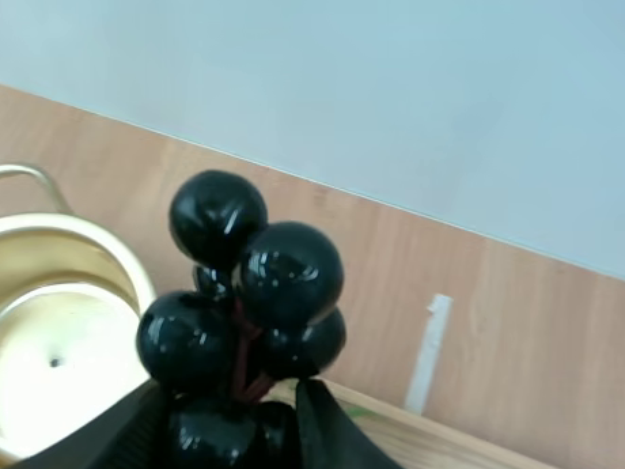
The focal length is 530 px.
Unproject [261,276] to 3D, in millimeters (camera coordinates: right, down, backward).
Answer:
(-10, 8, -101)

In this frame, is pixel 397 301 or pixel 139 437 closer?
pixel 139 437

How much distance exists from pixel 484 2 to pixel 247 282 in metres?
0.20

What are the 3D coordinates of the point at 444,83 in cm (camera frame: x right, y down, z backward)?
(7.2, -8.2, -29.3)

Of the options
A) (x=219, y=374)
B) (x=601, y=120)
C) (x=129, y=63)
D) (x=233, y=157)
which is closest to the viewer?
(x=219, y=374)

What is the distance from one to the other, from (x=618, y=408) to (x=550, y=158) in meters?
0.18

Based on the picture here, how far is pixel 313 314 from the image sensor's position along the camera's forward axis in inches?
4.10

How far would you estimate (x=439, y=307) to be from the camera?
382 millimetres

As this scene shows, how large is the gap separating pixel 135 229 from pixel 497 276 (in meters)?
0.28

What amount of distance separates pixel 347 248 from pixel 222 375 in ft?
0.98

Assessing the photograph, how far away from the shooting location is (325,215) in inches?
16.29

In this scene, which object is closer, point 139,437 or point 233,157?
point 139,437

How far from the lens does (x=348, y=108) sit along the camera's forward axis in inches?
13.24

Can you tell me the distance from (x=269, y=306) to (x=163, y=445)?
1.39 inches

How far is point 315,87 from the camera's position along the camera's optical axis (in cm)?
33.0

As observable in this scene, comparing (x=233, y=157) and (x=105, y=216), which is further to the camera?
(x=233, y=157)

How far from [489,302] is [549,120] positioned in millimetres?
146

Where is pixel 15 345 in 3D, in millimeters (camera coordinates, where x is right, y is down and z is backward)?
(-206, 77, -352)

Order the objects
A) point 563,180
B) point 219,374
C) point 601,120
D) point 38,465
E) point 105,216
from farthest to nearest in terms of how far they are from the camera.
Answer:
1. point 105,216
2. point 563,180
3. point 601,120
4. point 219,374
5. point 38,465

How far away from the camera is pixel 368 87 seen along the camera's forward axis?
0.31 metres

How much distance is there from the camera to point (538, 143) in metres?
0.31

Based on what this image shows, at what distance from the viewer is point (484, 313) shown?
38.1 centimetres

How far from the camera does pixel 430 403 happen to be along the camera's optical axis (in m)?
0.35
